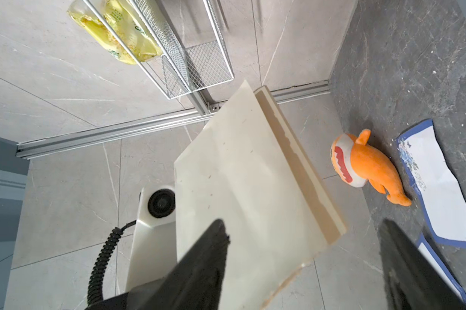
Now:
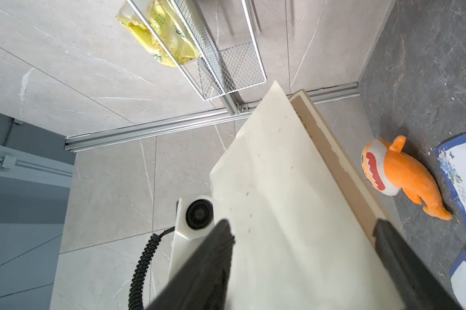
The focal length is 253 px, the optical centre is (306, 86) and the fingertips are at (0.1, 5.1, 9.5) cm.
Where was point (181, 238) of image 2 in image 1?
[143, 226]
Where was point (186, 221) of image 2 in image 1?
[149, 210]
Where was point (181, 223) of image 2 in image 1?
[143, 212]
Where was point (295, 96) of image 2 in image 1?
[258, 90]
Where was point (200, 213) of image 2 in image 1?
[163, 202]
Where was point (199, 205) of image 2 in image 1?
[161, 195]
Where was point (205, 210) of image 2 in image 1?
[167, 199]
